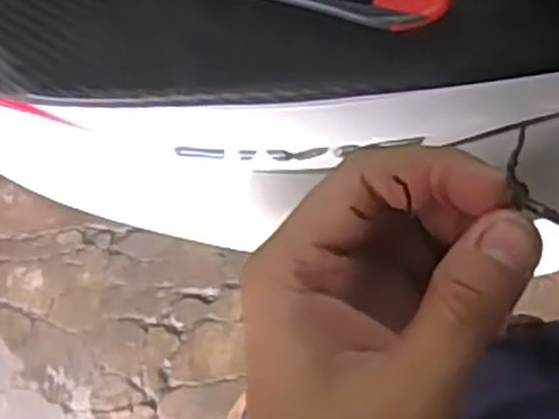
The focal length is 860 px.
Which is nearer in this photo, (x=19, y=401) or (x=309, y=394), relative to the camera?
(x=309, y=394)

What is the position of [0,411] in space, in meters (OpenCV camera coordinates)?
(-0.478, 0.345, 1.503)

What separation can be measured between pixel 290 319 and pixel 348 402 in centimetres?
2.9

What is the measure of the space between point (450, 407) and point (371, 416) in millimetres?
22

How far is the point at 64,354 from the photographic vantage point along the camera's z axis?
4.860 ft

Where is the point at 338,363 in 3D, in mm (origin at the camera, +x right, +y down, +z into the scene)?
(17, 44, 251)

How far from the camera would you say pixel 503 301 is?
244mm

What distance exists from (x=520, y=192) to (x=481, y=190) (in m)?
0.012

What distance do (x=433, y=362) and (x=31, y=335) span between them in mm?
1339

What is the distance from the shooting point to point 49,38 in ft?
1.109

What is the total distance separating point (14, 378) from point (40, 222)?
27.3 cm

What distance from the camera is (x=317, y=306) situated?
25.3 centimetres

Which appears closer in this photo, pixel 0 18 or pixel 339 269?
pixel 339 269

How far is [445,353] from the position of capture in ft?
0.788

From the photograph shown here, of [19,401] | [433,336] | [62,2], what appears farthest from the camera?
[19,401]

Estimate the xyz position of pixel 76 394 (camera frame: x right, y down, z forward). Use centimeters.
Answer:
(-34.2, 31.1, 147.7)

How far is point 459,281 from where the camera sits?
0.799ft

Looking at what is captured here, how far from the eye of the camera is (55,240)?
4.822 feet

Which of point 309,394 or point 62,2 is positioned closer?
point 309,394

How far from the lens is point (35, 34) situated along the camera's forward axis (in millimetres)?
339

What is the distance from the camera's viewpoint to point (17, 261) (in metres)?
1.474

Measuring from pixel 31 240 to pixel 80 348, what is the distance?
0.658ft

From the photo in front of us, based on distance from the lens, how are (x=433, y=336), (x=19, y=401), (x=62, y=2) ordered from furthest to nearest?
(x=19, y=401), (x=62, y=2), (x=433, y=336)
